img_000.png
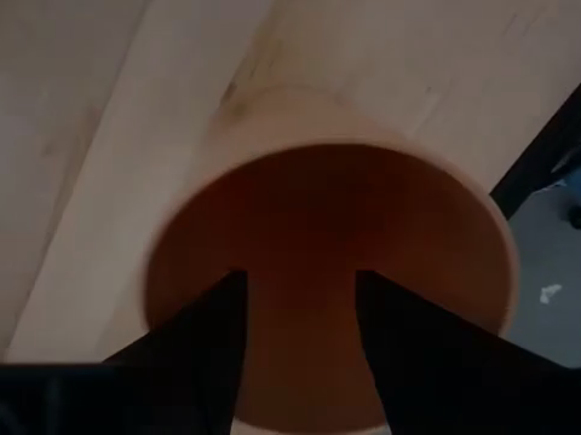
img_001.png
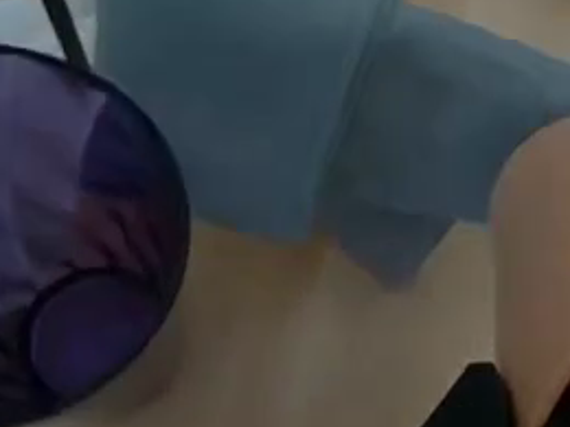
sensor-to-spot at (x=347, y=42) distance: 0.218 m
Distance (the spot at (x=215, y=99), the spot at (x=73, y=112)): 0.050 m
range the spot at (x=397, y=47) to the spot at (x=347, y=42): 0.016 m
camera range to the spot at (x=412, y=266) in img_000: 0.129 m
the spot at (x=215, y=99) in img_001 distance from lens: 0.234 m
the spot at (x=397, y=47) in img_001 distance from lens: 0.221 m
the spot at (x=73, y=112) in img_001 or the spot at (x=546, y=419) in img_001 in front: the spot at (x=546, y=419) in img_001
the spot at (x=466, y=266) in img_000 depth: 0.108 m
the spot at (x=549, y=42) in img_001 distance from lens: 0.450 m
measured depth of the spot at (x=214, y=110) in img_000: 0.195 m
